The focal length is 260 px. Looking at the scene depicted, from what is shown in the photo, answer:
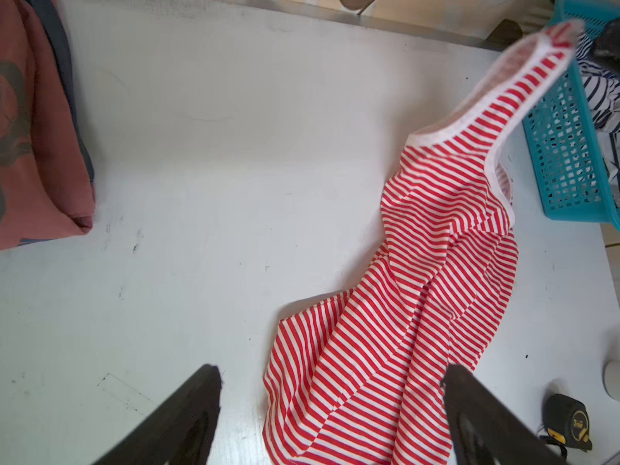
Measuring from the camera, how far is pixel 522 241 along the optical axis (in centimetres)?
40.9

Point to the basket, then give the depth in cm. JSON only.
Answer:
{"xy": [565, 152], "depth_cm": 37.8}

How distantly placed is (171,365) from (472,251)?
38.6cm

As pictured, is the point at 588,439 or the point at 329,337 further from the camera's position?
the point at 588,439

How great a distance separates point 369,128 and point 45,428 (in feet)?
1.442

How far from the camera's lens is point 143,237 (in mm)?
275

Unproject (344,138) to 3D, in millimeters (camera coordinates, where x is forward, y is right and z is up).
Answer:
(348, 48, 119)

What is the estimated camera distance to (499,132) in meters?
0.297

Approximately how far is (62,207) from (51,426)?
0.568 ft

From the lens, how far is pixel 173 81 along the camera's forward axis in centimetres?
30.2

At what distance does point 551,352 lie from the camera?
0.392 meters

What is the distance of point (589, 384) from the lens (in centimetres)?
40.5

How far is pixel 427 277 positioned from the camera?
324mm

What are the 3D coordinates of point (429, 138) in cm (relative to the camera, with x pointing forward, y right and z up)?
(32.5, 15.8, 11.5)

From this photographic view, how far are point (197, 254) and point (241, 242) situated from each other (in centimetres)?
4.5

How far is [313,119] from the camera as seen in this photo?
34.0cm

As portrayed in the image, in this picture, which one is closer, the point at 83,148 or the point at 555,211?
the point at 83,148
